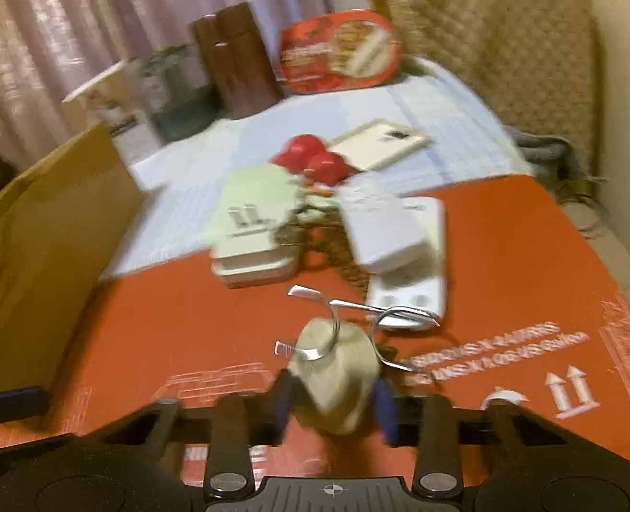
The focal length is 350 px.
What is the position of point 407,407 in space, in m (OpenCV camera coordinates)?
(0.026, 0.042, 0.093)

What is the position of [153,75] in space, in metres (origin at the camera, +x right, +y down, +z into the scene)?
(-0.274, -0.311, 0.510)

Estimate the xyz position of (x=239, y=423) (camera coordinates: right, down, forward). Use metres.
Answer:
(-0.019, 0.039, 0.078)

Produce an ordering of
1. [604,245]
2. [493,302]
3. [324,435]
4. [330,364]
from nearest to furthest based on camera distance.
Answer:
[330,364] < [324,435] < [493,302] < [604,245]

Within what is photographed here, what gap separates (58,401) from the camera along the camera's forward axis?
234mm

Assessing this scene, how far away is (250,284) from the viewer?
262mm

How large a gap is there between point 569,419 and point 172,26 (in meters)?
1.640

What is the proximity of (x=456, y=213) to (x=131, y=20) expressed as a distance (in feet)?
4.987

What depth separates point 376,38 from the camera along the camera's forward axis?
1.503ft

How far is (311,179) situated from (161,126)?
0.412 m

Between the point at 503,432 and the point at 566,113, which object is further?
the point at 566,113

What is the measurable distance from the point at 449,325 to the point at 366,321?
0.050 meters

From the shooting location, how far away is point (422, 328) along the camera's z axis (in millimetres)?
184

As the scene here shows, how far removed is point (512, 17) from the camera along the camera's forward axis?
0.474 metres

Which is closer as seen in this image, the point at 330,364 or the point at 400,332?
the point at 330,364

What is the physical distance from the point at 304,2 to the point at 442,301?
143.9 cm

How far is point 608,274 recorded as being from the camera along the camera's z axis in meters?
0.174

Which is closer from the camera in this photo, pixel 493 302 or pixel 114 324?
pixel 493 302

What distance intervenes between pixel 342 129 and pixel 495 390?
1.142 ft

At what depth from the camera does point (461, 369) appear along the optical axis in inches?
6.59

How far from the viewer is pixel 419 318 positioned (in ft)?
0.601

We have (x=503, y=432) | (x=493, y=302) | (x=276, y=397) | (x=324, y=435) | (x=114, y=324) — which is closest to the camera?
(x=503, y=432)

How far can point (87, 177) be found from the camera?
345mm
